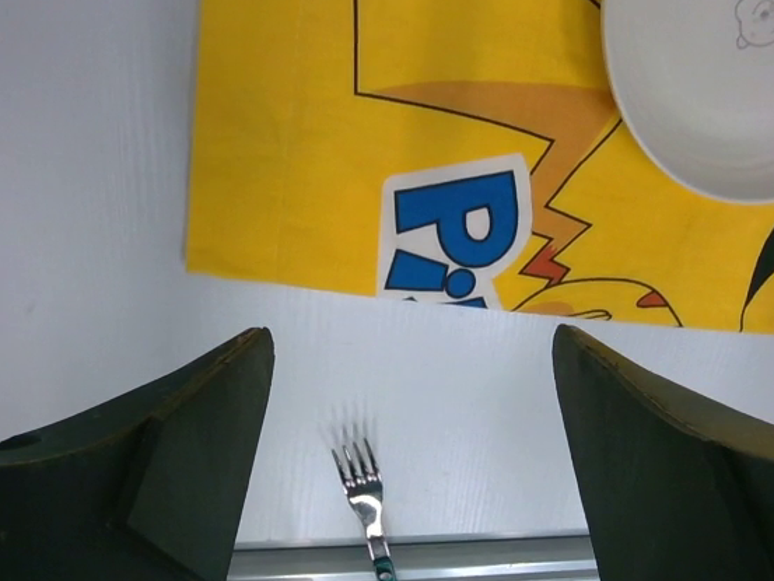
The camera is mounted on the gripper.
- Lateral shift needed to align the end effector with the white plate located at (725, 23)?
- right by 6.2 inches
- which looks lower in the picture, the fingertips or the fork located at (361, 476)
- the fork located at (361, 476)
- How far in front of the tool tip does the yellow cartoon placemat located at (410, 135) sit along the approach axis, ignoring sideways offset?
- 5.6 inches
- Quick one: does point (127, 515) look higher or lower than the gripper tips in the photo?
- lower
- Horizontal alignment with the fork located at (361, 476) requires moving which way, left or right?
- left
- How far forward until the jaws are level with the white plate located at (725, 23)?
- 7.4 inches
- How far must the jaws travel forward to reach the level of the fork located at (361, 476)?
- 1.5 inches
